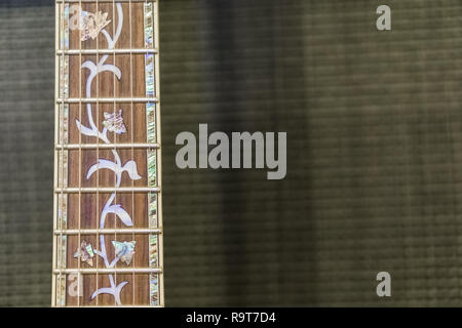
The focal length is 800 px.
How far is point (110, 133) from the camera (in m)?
0.40
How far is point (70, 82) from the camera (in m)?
0.40
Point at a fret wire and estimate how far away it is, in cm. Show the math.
Pixel: (108, 271)
Edge pixels: (53, 271), (161, 270)
Size in the image = √((161 - 53)² + (271 - 270)²) = 108 px
Physical size ≈ 5.3 cm
Depth = focal length · physical size / size in the image = 800 · 5.3 / 108 = 39.3 cm
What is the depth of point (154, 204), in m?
0.40
